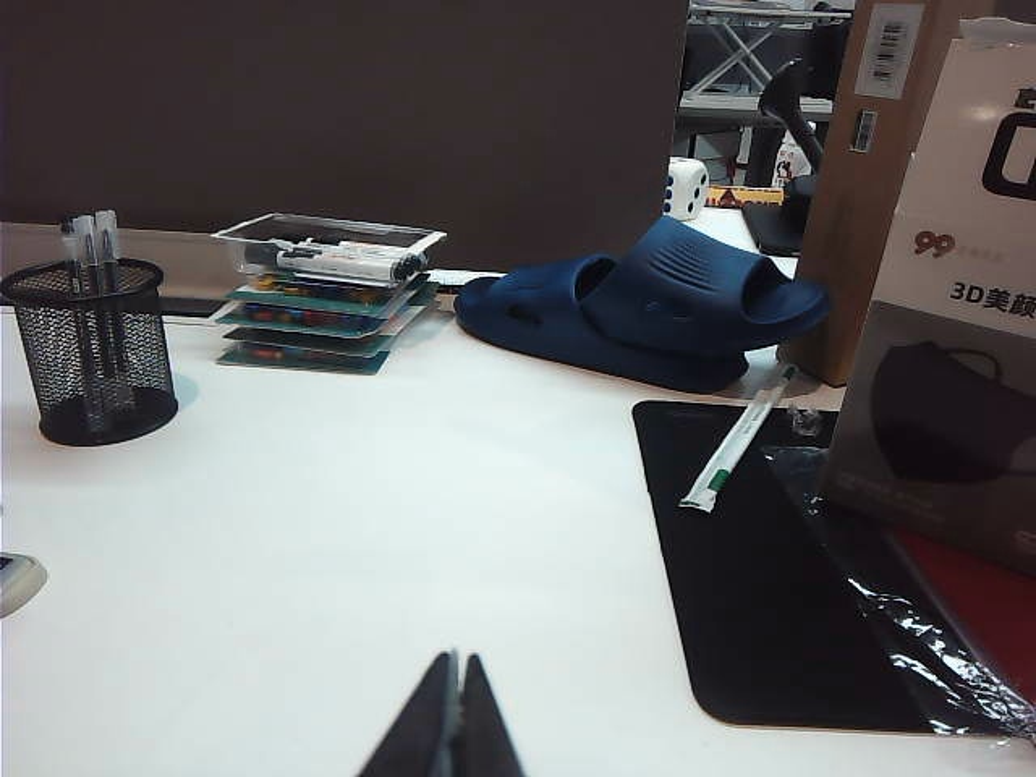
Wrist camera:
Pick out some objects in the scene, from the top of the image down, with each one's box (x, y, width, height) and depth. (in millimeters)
- cardboard box: [782, 0, 214, 385], 517 mm
- face mask box: [822, 19, 214, 556], 381 mm
- white dice: [662, 157, 47, 63], 1127 mm
- pen: [94, 210, 40, 200], 495 mm
- clear plastic tray: [212, 214, 233, 73], 634 mm
- pen: [66, 215, 41, 217], 490 mm
- blue slipper: [581, 217, 248, 139], 558 mm
- pen: [60, 220, 21, 76], 491 mm
- blue slipper: [455, 256, 291, 136], 623 mm
- black mesh pen holder: [0, 259, 178, 186], 456 mm
- pen: [678, 366, 118, 146], 435 mm
- black mouse pad: [633, 401, 299, 332], 341 mm
- clear plastic wrapper: [787, 401, 37, 36], 530 mm
- clear plastic wrapper: [762, 447, 274, 298], 315 mm

